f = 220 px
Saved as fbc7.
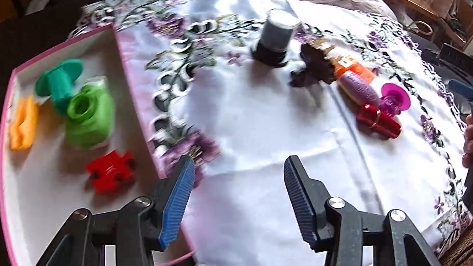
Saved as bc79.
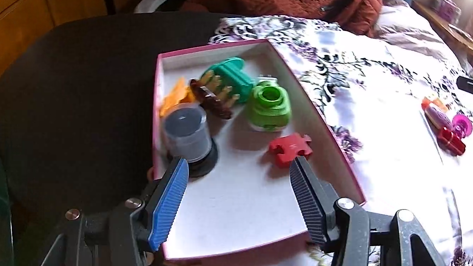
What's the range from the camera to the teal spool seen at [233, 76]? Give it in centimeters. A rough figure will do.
28 centimeters
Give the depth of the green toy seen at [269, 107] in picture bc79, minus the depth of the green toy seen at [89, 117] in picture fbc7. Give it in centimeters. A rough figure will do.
8 centimeters
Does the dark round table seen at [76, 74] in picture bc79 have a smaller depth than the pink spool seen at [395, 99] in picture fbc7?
no
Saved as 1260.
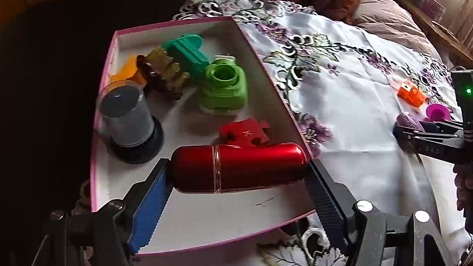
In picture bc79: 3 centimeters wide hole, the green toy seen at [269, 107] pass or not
no
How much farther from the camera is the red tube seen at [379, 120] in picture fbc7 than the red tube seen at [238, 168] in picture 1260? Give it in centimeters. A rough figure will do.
14 centimeters
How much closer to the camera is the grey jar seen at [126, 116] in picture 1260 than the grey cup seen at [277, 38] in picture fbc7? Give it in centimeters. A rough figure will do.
11 centimeters
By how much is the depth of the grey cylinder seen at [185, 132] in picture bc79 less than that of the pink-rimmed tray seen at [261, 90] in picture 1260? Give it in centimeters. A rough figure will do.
7 centimeters
